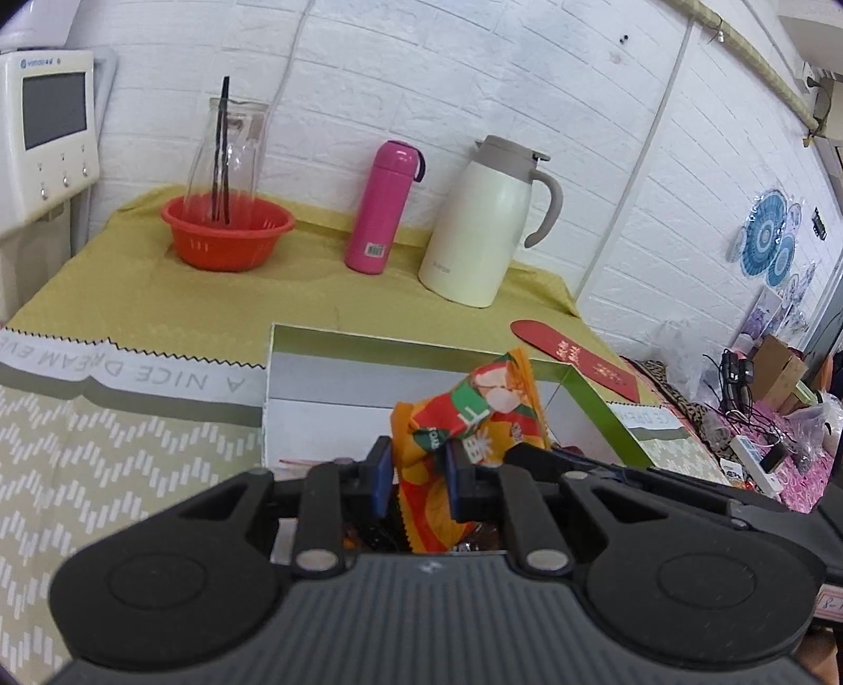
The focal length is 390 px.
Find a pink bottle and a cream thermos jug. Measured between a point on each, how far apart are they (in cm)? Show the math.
Pink bottle: pixel (382, 208), depth ≈ 53.7 cm
Cream thermos jug: pixel (485, 222), depth ≈ 55.2 cm
Difference across the image ≈ 15.0 cm
Depth difference = 55.2 − 53.7 = 1.5 cm
Total distance = √(difference across the image² + depth difference²) = √(15.0² + 1.5²) = 15.1 cm
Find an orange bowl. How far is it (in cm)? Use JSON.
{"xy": [227, 232], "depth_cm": 38.5}
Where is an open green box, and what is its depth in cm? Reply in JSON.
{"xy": [590, 401], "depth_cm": 34.7}
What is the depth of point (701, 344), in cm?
93.5
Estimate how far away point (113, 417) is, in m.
0.209
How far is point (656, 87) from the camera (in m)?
0.577
